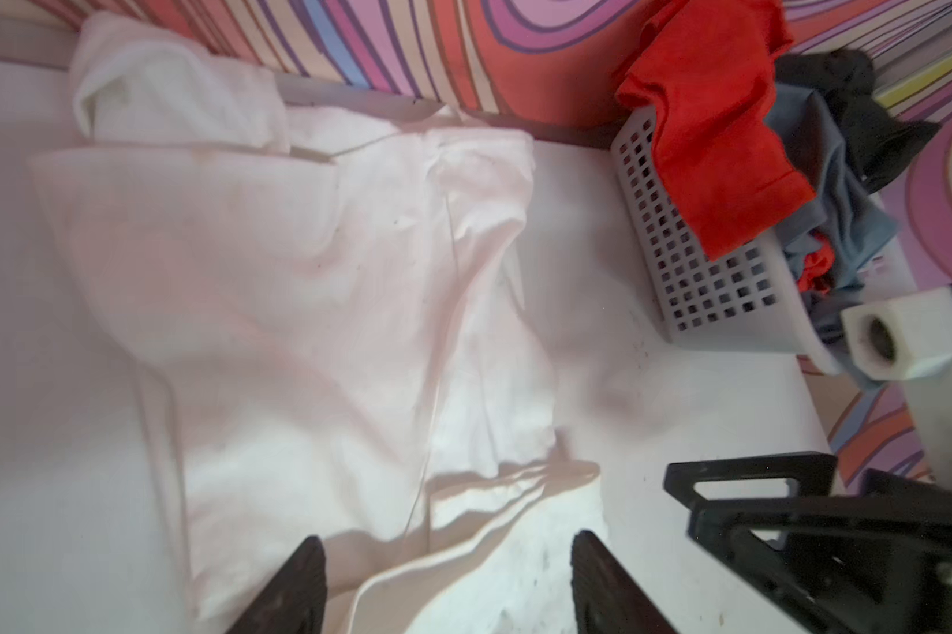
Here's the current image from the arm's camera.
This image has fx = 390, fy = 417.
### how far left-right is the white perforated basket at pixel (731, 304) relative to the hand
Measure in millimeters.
right by 210 mm

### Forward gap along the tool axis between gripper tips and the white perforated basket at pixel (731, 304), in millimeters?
around 196 mm

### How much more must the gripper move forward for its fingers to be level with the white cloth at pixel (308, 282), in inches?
around 5.0 in

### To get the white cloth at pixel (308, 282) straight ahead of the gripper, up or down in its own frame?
up

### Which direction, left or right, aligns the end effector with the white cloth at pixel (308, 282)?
left

